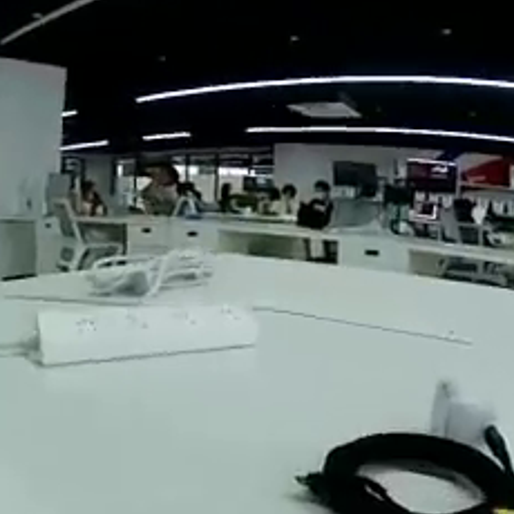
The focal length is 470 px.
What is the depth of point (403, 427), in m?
0.30
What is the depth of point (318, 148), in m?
5.30
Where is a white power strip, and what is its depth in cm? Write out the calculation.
Position in the image: (137, 331)
Opposite edges: (39, 339), (256, 329)
Size in the image = √((256 - 39)² + (339 - 329)²) = 217 px
Actual size ≈ 20.8 cm
Distance = focal length · actual size / size in the image = 470 · 20.8 / 217 = 45.1 cm
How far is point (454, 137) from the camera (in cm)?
492.7
